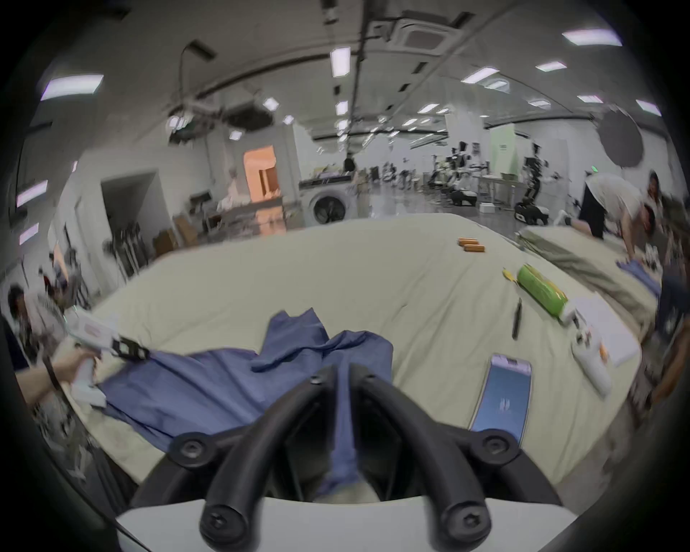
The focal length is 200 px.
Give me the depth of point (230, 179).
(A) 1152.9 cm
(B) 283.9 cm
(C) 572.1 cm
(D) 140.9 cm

(C) 572.1 cm

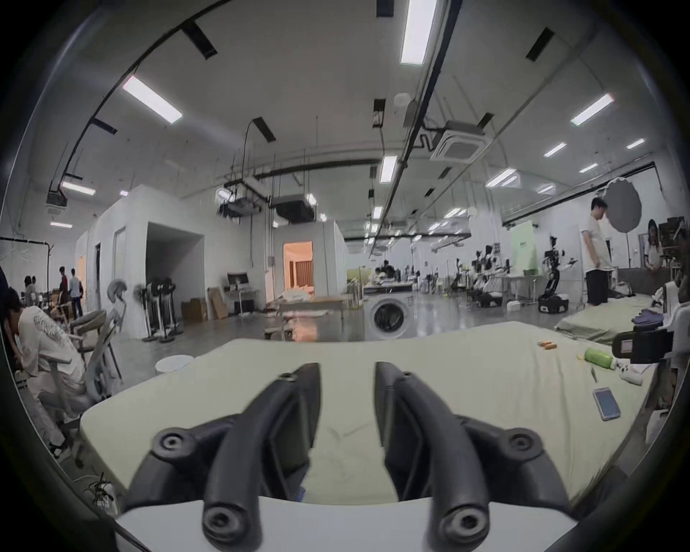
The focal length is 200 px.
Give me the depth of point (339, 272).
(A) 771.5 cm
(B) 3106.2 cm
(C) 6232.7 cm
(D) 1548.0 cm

(A) 771.5 cm

